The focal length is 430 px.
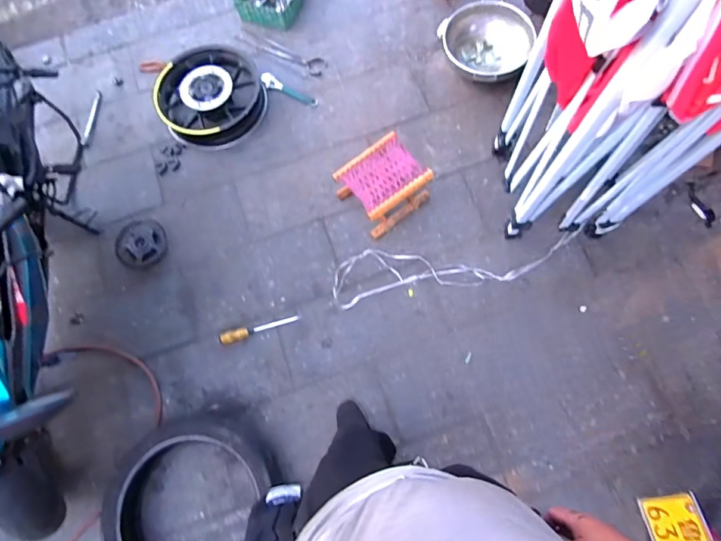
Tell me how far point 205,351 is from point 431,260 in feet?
3.09

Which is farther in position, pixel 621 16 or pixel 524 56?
pixel 524 56

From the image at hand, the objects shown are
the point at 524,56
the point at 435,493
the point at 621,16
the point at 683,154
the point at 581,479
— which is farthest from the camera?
the point at 524,56

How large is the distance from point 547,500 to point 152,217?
182.8cm

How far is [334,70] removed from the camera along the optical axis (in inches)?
79.55

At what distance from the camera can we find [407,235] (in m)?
1.76

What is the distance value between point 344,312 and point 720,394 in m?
1.42

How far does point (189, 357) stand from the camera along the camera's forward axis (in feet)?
5.40

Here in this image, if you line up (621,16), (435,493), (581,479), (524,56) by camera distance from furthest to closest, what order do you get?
(524,56) → (581,479) → (621,16) → (435,493)

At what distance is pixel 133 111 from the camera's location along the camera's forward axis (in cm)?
196.7

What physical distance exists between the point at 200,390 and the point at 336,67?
1.53m

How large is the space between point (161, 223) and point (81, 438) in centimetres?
84.8

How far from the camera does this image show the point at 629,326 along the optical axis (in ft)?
5.41

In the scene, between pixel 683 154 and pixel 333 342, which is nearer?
pixel 683 154

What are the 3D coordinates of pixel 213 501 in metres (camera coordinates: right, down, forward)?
(-0.517, 0.811, 1.521)

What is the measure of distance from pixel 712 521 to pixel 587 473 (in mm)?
504

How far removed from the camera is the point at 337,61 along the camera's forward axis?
6.689 feet

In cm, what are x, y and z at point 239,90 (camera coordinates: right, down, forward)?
(-54.1, -80.1, 193.4)

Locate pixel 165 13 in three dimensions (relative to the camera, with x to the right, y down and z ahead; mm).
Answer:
(-983, -1295, 2185)

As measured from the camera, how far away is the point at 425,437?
1.53 metres

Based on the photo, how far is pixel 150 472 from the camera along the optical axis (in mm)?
1529

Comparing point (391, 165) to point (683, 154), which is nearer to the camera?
point (683, 154)

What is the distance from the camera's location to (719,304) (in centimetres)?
167.2
